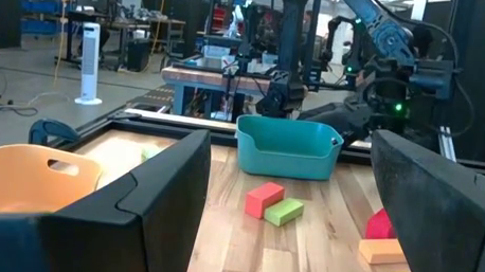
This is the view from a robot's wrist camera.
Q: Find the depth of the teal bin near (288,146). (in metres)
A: Approximately 0.742 metres
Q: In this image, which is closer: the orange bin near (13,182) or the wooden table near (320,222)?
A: The orange bin
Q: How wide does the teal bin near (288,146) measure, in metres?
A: Approximately 0.182 metres
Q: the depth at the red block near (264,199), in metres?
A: Approximately 0.497 metres
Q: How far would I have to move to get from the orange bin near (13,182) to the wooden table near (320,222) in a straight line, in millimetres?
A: Approximately 415 millimetres
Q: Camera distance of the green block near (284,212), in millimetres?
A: Approximately 492 millimetres
